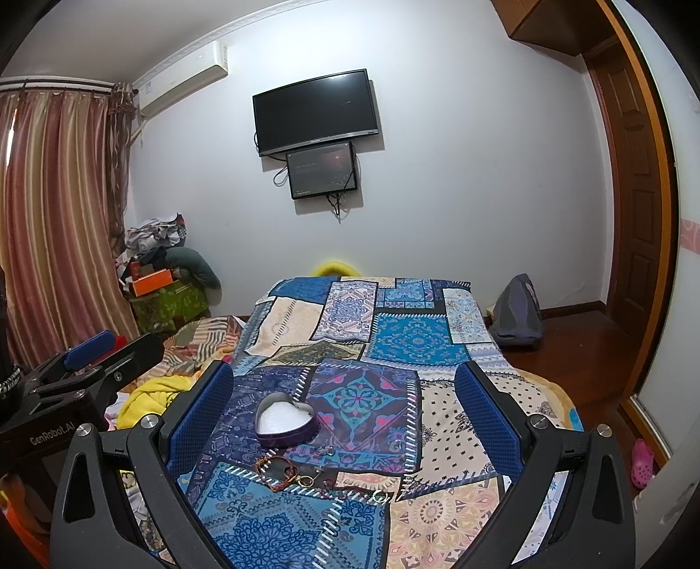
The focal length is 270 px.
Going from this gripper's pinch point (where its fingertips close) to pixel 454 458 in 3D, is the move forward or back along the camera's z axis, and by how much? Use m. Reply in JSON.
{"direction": "forward", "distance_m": 0.140}

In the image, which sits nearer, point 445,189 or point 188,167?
point 445,189

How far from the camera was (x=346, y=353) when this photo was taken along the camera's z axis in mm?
616

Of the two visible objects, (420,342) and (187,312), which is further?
(187,312)

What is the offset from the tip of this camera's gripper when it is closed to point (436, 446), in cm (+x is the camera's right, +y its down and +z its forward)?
(13.5, 18.6, 19.3)

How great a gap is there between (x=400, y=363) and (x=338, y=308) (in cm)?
35.5

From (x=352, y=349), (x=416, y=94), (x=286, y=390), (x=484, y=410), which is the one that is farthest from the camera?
(x=416, y=94)

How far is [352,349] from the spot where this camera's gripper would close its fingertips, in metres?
0.53

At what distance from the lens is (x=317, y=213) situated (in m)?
1.61

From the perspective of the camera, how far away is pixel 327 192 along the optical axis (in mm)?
1486

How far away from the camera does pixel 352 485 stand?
28.4cm

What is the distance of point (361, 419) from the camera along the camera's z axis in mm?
393

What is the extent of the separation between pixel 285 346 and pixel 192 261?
4.248 feet

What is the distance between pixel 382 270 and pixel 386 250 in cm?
13.0

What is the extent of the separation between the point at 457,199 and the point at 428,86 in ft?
2.42

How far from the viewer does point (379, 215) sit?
1.55 m

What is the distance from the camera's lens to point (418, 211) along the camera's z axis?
150.7 cm

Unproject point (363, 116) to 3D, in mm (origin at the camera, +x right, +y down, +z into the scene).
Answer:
(128, -982, 1303)

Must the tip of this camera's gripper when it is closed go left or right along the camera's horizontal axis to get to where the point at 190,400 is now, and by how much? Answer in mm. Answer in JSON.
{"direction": "left", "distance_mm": 57}

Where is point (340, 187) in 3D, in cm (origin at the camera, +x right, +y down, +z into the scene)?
(-0.4, -58.2, 146.1)

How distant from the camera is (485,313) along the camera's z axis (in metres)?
1.62

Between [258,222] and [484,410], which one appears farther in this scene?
[258,222]

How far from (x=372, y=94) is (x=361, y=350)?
1474 millimetres

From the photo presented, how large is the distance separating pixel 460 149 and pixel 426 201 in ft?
1.33

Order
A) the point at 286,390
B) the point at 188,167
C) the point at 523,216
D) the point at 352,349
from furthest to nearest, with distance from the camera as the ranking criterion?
the point at 188,167 → the point at 523,216 → the point at 352,349 → the point at 286,390

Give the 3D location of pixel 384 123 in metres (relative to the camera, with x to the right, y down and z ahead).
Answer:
(0.253, -0.978, 1.361)

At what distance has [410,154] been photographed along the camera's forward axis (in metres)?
1.40
